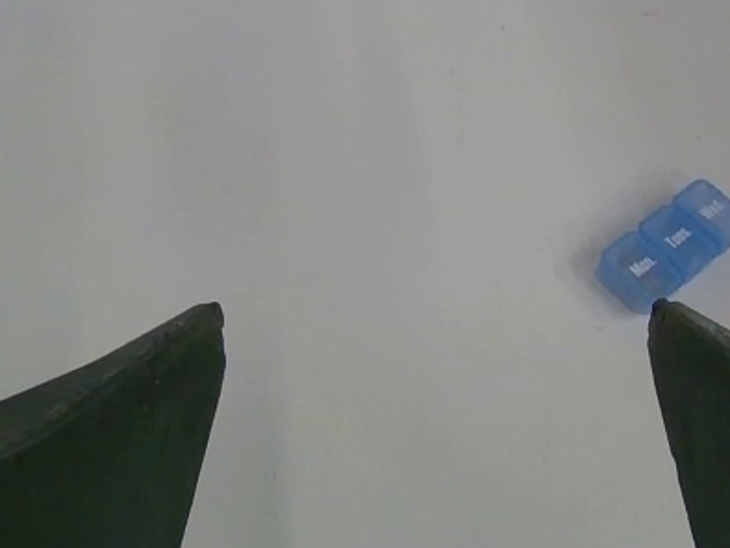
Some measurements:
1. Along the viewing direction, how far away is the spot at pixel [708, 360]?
112 mm.
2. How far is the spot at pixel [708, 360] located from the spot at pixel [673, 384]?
20 mm.
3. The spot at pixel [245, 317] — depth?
381 mm.
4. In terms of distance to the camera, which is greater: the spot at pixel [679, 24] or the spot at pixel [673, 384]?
The spot at pixel [679, 24].
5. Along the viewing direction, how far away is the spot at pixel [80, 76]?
467 mm.
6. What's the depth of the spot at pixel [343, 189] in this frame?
417 mm.
